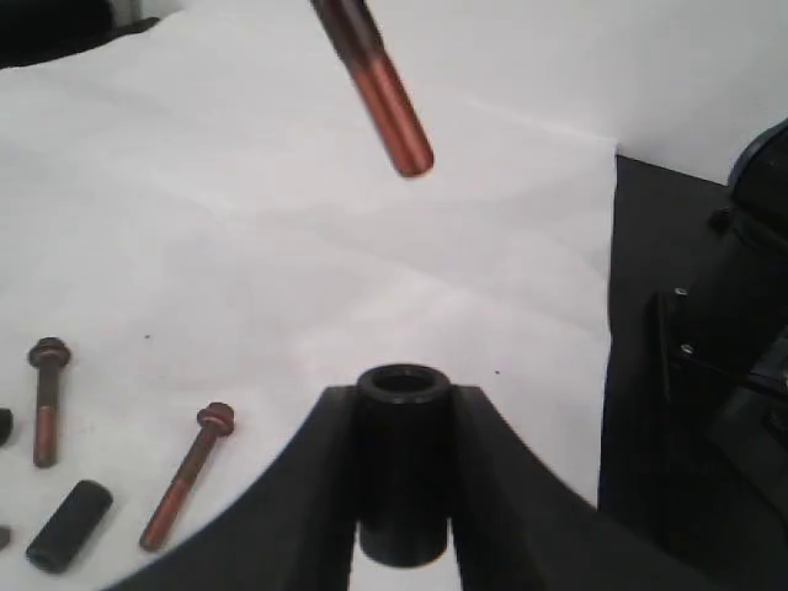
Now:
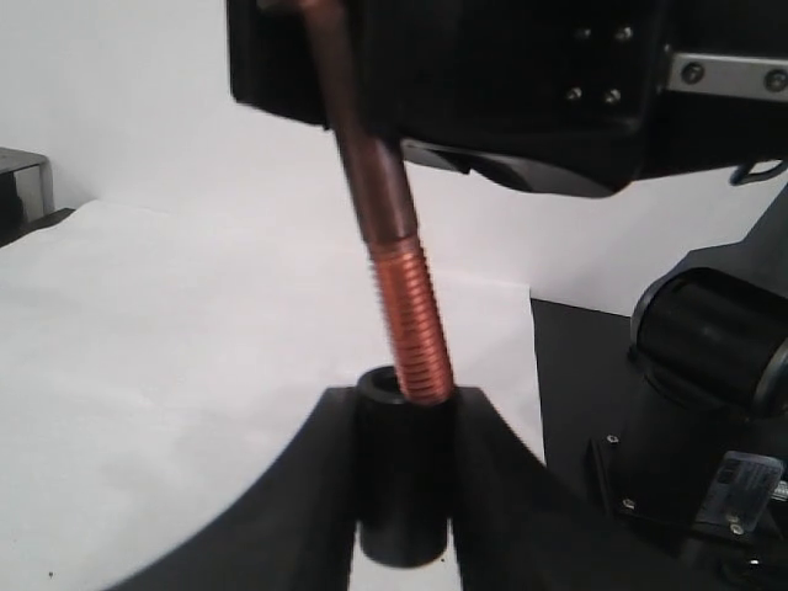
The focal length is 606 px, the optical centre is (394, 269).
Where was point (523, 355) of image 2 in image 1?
[600, 207]
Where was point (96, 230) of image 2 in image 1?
[180, 41]
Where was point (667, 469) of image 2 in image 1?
[735, 321]
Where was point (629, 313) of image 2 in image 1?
[720, 179]
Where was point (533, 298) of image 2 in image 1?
[620, 155]
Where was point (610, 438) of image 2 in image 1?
[678, 291]
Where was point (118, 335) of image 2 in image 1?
[204, 143]
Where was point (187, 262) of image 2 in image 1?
[268, 82]
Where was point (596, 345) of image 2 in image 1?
[678, 206]
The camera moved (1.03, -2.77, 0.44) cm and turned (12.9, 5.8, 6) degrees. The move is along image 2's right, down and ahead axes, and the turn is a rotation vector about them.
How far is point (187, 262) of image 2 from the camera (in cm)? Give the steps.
Same point in image 1: (268, 82)
Lens distortion: small
With the camera's turn undone = (268, 82) rotated by (-12.9, -5.8, -6) degrees = (197, 238)
Disparity in y = 238 − 262 = -24 px
Pixels from centre = 238 − 269 = -31 px
Depth = (focal length × move down − pixels from centre × move ahead) ÷ disparity = (606 × (-2.77) − (-31) × 0.44) ÷ (-24) = (-1678.62 − (-13.64)) ÷ (-24) = -1664.98 ÷ (-24) = 69.4 cm
